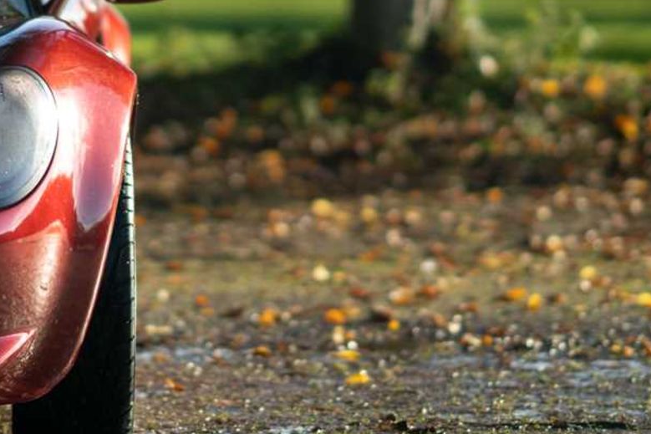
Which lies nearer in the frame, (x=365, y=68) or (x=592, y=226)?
(x=592, y=226)

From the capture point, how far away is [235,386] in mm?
6040

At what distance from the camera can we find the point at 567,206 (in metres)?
10.3

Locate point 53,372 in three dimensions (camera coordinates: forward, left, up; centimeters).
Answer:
(452, 57, -32)

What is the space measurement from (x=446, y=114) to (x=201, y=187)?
68.2 inches

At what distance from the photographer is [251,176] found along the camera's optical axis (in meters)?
11.3

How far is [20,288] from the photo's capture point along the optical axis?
440cm

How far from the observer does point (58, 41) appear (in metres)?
4.75

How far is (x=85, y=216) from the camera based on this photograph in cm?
452

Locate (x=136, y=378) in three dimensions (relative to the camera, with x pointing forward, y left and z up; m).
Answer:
(6.25, 0.55, -0.47)

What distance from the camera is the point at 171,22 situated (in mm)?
26391

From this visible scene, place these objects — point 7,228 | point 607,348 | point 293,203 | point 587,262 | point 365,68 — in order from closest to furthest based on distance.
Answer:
point 7,228
point 607,348
point 587,262
point 293,203
point 365,68

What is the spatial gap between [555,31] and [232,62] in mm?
2031

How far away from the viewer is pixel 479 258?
882 centimetres

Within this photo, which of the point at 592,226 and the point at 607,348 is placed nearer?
the point at 607,348

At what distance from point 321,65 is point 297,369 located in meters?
6.66

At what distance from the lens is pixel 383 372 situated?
245 inches

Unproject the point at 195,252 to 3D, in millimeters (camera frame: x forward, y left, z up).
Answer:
(9190, 554, -149)

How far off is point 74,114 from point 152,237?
509 centimetres

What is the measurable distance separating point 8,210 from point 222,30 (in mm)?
17654

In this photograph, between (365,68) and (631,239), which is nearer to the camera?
(631,239)

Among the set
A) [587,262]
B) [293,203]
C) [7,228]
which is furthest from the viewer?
[293,203]

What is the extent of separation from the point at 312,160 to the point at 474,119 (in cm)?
102
